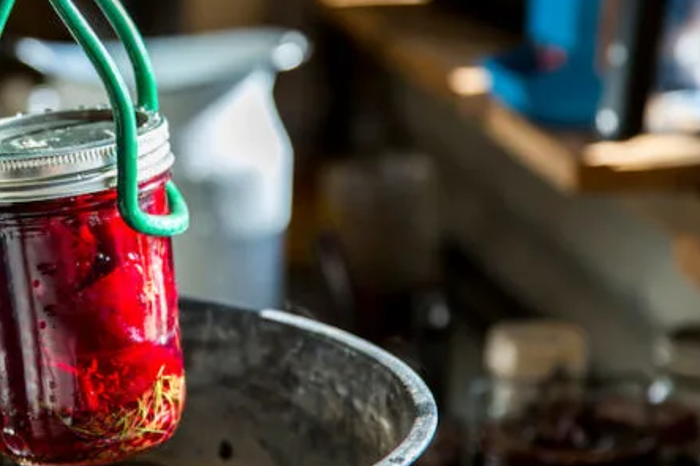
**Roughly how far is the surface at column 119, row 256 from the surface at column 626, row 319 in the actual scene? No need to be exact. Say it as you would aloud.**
ninety-seven centimetres

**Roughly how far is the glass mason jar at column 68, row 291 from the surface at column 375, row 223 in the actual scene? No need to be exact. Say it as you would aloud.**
one hundred eighteen centimetres

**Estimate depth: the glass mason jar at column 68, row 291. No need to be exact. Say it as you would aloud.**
one hundred seventeen centimetres

